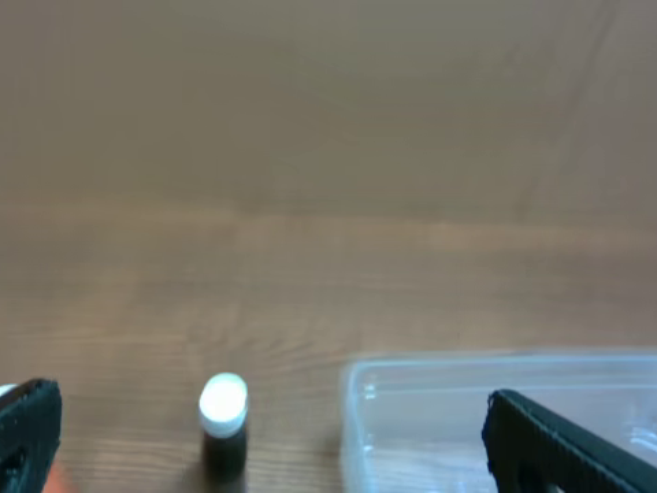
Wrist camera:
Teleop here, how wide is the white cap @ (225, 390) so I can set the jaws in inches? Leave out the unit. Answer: 1.2
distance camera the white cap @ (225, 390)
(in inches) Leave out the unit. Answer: 11.6
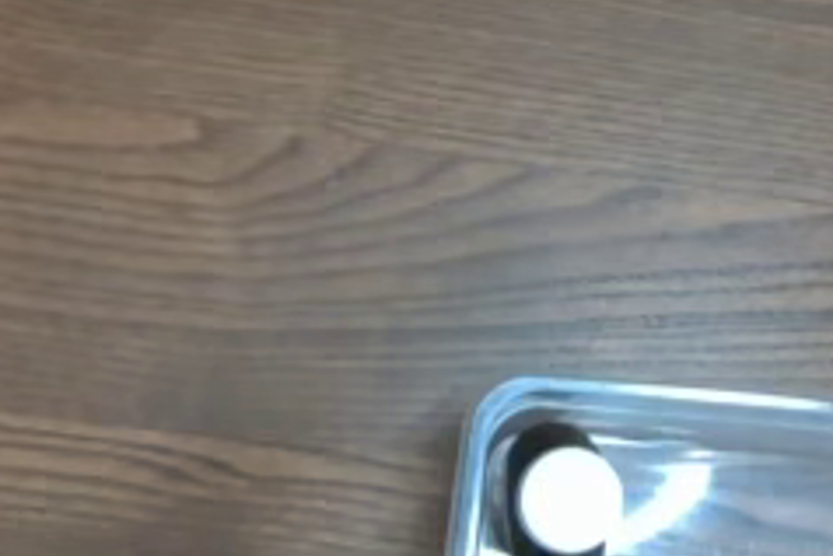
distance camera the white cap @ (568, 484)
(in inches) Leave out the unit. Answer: 12.7
